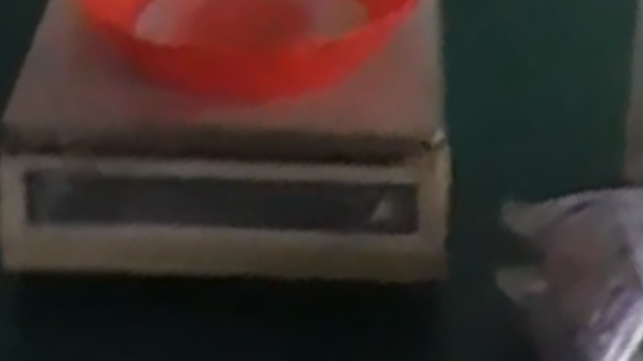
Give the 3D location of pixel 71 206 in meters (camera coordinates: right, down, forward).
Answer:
(-0.140, 0.014, 0.803)

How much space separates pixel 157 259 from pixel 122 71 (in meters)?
0.108

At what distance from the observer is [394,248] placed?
0.818 metres

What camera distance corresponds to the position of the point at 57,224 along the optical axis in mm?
799

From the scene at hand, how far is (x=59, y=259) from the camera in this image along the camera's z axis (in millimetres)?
814

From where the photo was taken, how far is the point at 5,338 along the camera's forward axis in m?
0.866

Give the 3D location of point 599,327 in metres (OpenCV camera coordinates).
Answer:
(0.133, 0.070, 0.695)

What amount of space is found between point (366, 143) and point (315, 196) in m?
0.041

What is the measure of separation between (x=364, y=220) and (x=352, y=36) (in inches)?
4.07

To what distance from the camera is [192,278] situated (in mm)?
822

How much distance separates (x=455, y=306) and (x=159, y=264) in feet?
0.554

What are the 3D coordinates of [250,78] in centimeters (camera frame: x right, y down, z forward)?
(-3.9, -5.6, 78.9)

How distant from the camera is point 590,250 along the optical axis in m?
0.744

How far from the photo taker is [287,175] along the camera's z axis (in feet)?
2.624

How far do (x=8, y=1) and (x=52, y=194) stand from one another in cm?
46.9

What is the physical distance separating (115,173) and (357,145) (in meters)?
0.135

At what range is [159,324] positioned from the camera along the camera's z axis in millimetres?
838

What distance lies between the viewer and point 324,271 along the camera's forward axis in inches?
32.41
